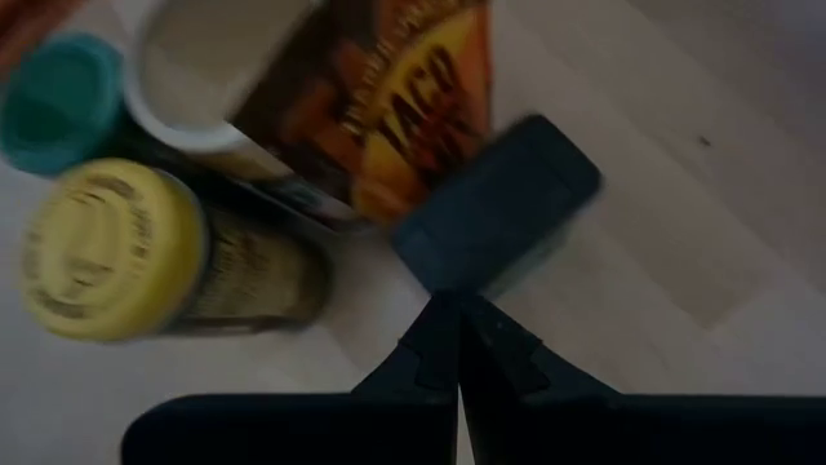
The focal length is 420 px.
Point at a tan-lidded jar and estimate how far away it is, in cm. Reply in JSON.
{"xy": [147, 265], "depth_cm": 10.4}
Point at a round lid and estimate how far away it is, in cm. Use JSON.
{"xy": [112, 249], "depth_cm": 10.5}
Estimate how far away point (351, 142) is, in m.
0.120
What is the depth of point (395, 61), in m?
0.116
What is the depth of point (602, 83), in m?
0.202
